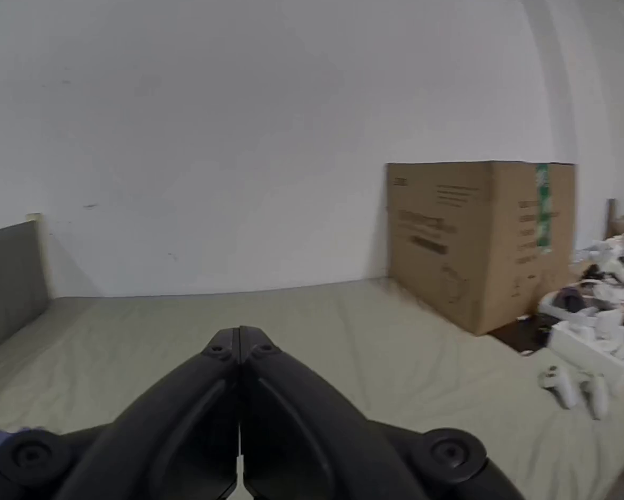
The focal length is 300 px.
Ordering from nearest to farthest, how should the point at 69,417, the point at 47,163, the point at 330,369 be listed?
the point at 69,417 < the point at 330,369 < the point at 47,163

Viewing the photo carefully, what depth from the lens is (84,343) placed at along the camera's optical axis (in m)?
0.701

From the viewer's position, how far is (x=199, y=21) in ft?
2.972

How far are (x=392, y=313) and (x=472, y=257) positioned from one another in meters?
0.320

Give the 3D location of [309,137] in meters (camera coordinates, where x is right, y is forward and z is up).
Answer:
(0.003, 1.148, 0.441)

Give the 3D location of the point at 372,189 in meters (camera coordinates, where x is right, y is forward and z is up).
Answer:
(0.263, 1.274, 0.251)

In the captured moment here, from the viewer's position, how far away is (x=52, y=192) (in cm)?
90.2

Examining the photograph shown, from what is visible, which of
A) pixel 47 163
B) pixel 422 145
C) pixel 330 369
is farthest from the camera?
pixel 422 145

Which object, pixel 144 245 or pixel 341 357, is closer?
pixel 341 357

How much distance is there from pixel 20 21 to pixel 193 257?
143.5cm

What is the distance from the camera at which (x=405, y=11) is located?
1123 mm

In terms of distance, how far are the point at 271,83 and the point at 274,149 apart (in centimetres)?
27.0

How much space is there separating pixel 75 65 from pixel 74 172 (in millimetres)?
469

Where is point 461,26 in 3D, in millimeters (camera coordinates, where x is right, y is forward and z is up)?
(890, 1218, 1108)

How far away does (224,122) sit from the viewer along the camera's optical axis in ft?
3.421

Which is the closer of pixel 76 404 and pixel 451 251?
pixel 76 404

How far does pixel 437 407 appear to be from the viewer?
57.2 cm

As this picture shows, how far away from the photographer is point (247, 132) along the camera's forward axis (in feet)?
3.535

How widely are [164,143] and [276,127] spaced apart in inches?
17.49

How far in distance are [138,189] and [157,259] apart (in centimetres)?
29.5

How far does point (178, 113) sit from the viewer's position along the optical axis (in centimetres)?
98.4

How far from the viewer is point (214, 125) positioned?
1.036m

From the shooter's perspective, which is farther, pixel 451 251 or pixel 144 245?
pixel 144 245
